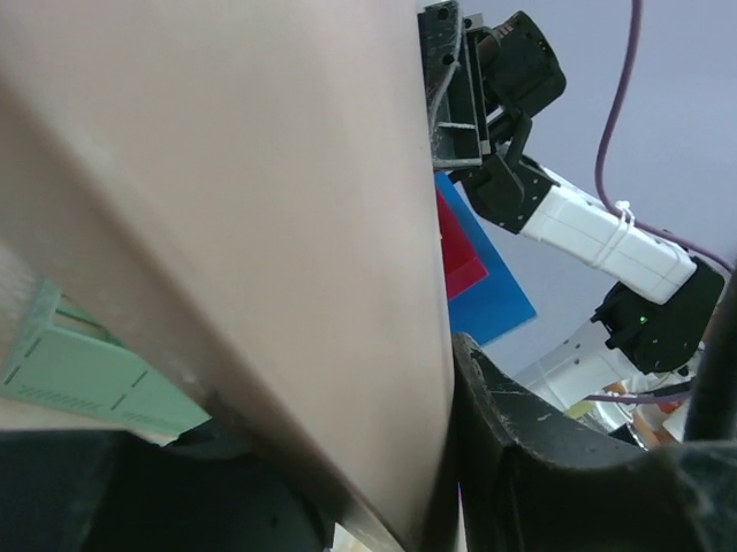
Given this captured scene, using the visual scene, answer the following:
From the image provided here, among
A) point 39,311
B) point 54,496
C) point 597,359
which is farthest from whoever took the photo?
point 597,359

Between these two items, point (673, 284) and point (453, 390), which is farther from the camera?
point (673, 284)

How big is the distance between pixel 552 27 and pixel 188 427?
2.257ft

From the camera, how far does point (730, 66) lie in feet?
2.191

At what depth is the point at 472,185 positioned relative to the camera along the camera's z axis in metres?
0.405

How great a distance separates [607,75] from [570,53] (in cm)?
6.4

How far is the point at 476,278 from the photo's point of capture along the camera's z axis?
44.0cm

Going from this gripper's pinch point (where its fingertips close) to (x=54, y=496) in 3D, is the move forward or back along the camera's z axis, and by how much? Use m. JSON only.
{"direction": "back", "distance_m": 0.117}

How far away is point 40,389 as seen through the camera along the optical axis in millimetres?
412

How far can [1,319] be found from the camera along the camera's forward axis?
0.446 meters

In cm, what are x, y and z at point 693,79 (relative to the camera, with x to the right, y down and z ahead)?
(46.6, -28.1, 67.8)

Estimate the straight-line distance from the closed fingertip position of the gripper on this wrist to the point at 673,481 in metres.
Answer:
0.119

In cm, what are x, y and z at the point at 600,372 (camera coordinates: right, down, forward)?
(24.9, 10.3, 51.8)

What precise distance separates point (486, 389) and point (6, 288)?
1.689ft

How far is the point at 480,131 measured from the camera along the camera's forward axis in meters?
0.330

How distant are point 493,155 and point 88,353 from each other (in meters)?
0.350

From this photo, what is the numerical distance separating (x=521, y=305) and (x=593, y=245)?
0.328ft

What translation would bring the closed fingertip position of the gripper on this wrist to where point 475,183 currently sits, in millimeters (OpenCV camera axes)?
(79, -95, 255)

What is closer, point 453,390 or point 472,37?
point 453,390

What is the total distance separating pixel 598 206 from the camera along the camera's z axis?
44.7 centimetres

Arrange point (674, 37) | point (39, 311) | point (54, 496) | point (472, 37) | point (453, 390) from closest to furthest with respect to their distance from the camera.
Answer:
point (54, 496) → point (453, 390) → point (472, 37) → point (39, 311) → point (674, 37)

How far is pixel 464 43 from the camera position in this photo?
0.312 m

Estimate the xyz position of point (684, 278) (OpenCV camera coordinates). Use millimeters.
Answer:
(305, 3, 458)

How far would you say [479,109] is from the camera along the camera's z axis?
32.9 centimetres

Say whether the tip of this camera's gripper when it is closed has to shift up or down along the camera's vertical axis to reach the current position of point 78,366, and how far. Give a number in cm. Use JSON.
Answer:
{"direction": "down", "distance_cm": 5.1}

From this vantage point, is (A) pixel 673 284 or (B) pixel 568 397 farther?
(B) pixel 568 397

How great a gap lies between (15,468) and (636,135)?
2.701ft
